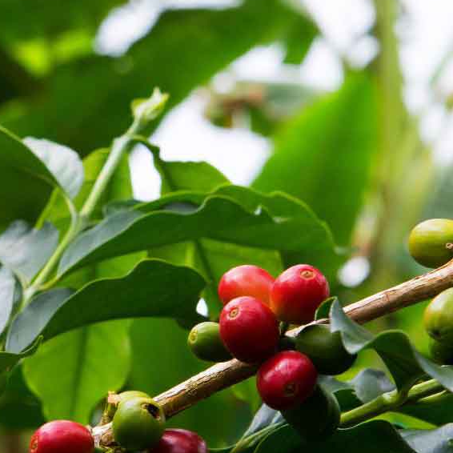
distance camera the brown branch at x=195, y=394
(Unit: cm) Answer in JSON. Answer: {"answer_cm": 32.2}
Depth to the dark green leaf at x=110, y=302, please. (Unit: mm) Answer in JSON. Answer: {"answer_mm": 360}
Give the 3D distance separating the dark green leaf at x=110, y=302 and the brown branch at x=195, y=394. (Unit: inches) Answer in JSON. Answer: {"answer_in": 1.8}
